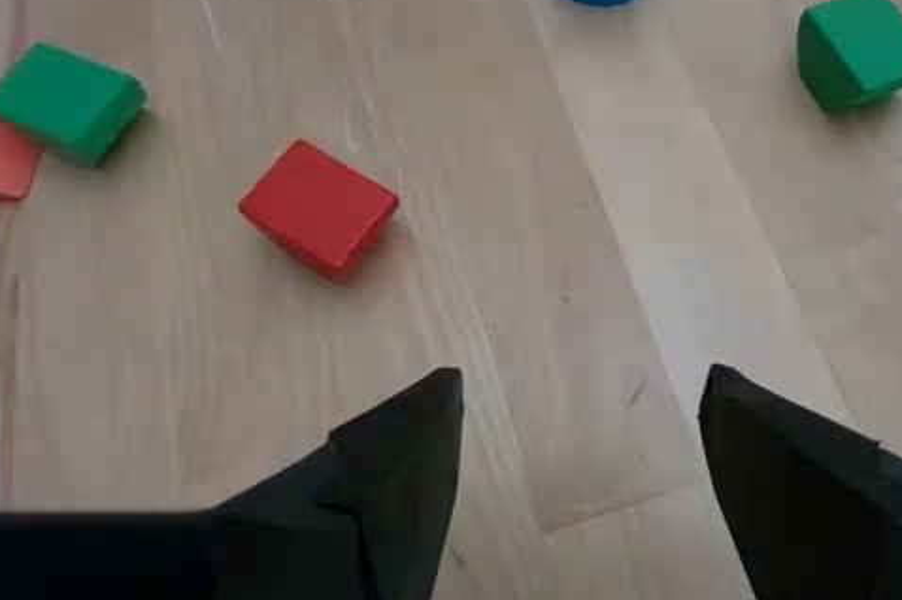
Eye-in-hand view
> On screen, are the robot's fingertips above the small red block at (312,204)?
No.
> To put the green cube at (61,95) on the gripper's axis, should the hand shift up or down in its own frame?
In the end effector's frame, pointing straight at the green cube at (61,95) requires the gripper to move up.
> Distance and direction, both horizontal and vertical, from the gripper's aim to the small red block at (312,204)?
7.6 cm left and 1.4 cm up in the gripper's own frame.
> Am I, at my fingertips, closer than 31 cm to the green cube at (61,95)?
yes
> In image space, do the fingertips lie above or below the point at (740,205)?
The fingertips appear below the point at (740,205) in the photo.
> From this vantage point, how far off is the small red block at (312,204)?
18.1 cm.
